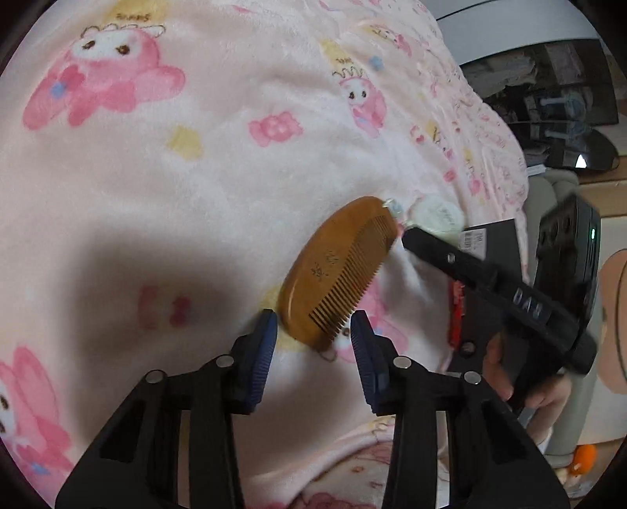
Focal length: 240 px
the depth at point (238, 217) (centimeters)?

around 10.4 cm

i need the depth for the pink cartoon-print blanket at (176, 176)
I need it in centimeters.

around 8.4 cm

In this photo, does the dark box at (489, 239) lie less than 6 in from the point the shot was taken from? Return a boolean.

false

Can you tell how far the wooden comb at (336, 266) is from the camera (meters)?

around 0.141 m

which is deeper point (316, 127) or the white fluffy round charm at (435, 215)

the white fluffy round charm at (435, 215)

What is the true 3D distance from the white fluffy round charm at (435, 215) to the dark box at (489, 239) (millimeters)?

around 188 mm

